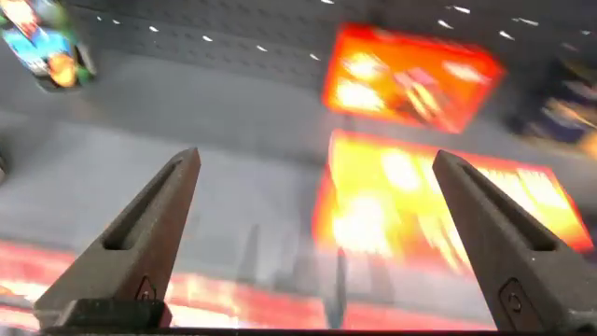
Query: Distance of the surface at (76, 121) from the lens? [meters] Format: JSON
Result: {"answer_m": 0.361}
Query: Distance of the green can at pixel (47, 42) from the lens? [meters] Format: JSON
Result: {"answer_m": 0.344}
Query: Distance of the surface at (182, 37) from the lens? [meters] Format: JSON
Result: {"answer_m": 0.447}
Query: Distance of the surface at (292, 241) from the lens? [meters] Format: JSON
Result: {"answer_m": 0.294}
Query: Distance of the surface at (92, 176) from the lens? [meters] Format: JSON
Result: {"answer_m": 0.315}
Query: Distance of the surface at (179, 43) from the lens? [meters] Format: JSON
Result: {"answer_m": 0.453}
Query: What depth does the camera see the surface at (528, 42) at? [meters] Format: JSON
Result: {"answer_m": 0.385}
